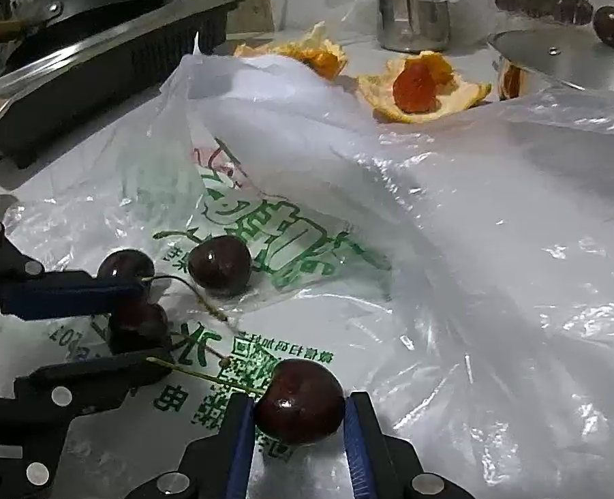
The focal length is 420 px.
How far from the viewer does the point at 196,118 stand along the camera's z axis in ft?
0.582

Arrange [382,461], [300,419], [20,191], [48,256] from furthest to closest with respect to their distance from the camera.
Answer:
[20,191] → [48,256] → [300,419] → [382,461]

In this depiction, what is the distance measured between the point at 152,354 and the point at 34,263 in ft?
0.196

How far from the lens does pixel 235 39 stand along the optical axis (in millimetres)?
587

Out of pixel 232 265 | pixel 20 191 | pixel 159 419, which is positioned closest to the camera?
pixel 159 419

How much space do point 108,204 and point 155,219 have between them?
0.101 ft

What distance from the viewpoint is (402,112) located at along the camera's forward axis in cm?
28.7

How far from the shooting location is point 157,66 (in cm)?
44.9

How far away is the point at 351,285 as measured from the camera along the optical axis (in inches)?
7.09

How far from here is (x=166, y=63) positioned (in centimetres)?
45.8

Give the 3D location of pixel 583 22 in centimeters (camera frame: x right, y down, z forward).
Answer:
(24.6, -21.2, 27.5)

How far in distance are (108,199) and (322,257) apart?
12.9 cm

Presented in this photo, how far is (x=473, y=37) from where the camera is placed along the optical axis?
436 mm

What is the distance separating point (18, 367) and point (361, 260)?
0.175 m

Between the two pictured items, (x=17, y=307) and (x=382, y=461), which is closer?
(x=382, y=461)

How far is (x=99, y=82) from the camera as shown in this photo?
385 millimetres

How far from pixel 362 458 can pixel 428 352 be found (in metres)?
0.060

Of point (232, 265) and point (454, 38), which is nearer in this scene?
point (232, 265)

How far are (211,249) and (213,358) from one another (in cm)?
4.8

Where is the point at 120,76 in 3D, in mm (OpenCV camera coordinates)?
(-205, -197, 408)

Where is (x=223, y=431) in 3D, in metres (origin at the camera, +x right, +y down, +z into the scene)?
(-0.021, 0.045, 0.096)

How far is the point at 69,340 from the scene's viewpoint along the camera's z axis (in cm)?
17.7

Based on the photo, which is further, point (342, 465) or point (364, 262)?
point (364, 262)
